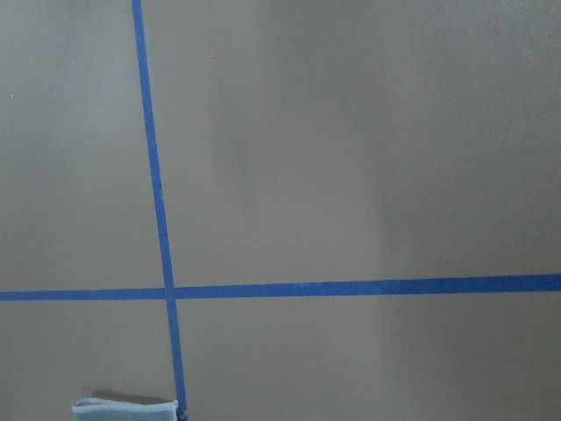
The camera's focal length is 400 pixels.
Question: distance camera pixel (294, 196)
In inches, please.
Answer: 11.8 inches.

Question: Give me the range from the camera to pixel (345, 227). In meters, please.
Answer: 0.285 meters.

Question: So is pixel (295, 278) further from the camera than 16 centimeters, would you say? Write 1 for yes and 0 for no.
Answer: 1

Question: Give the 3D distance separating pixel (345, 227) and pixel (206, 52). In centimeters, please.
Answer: 18.3 centimeters.

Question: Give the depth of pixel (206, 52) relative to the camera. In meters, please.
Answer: 0.331 meters.

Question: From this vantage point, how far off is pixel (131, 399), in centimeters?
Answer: 37.5 centimeters.

